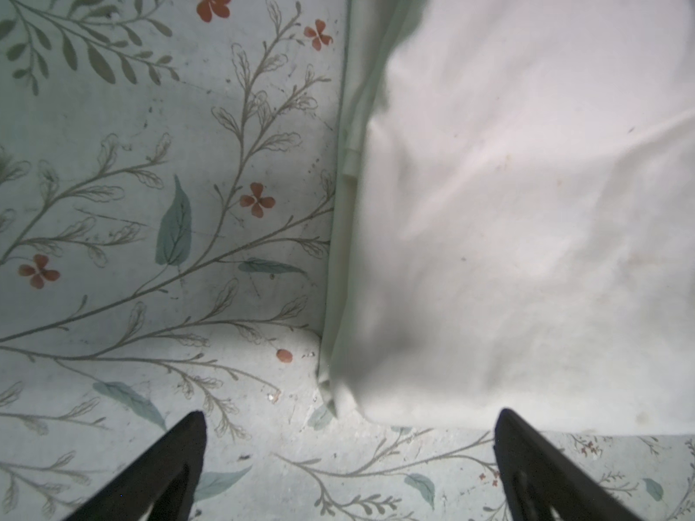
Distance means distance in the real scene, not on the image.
**Any idea how far pixel (190,151) is from pixel (284,304)?**
They're about 7.4 centimeters apart.

**How far does the camera sit from pixel (163,108)?**
It's about 12.2 centimeters away.

**Estimate the distance between the camera and pixel (90,340).**
Maybe 12.1 centimeters.

**Which is further off, pixel (456,478) or pixel (190,151)?**
It's pixel (456,478).

**Estimate how far from the lens pixel (486,105) is.**
Pixel (486,105) sits about 11.9 centimeters away.

**does pixel (258,295) sit further than 8.4 centimeters away from the lens
True or false?**
true

**Give me the range from the camera to pixel (284,304).**
13.8 centimeters from the camera.

